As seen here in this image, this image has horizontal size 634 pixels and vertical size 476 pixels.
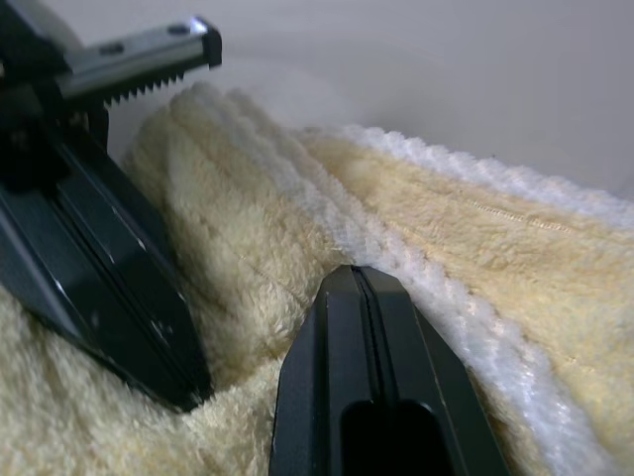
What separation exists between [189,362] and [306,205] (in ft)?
0.149

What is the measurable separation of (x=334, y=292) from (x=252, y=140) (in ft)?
0.165

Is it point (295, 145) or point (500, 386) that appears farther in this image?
point (295, 145)

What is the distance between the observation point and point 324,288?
8.1cm

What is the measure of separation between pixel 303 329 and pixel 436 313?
3.1 cm

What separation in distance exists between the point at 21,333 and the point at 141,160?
2.02 inches

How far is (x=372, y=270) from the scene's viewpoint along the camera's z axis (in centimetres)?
9.1

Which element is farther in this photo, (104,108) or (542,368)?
(104,108)

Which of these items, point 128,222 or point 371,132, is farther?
point 371,132

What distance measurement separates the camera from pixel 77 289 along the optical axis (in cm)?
7.3

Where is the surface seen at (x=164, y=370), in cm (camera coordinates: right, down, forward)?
(-2.9, 2.6, 7.7)

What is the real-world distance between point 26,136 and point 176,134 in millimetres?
34

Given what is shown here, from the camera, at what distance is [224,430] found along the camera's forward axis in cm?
6.8

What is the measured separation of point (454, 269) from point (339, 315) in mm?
37

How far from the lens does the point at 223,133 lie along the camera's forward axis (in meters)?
0.105

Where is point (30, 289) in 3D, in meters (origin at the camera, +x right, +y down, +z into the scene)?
(-0.054, 0.010, 0.074)

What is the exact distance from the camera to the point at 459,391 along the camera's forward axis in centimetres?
6.0

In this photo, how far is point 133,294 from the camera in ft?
0.252

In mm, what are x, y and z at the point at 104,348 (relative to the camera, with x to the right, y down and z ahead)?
(-38, 21, 72)

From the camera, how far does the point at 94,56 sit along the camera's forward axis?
0.315 ft

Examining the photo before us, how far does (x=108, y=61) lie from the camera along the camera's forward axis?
9.7cm
